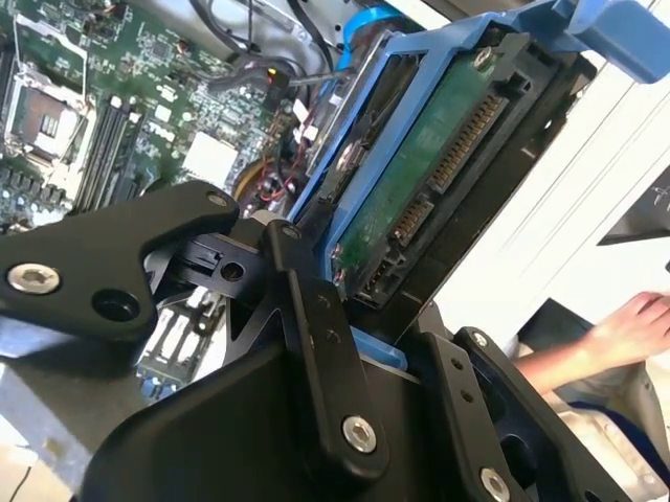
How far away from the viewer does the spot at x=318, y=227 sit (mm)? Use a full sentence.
The depth of the spot at x=318, y=227 is 136 mm.

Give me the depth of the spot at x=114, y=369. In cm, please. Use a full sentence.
From where the picture was taken, the spot at x=114, y=369 is about 6.6 cm away.

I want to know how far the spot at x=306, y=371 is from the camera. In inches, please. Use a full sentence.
The estimated depth of the spot at x=306, y=371 from the camera is 2.9 in.

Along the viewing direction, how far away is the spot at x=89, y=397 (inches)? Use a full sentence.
From the lens, the spot at x=89, y=397 is about 2.4 in away.

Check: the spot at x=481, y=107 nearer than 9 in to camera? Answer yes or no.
Yes

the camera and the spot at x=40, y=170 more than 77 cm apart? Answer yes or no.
No

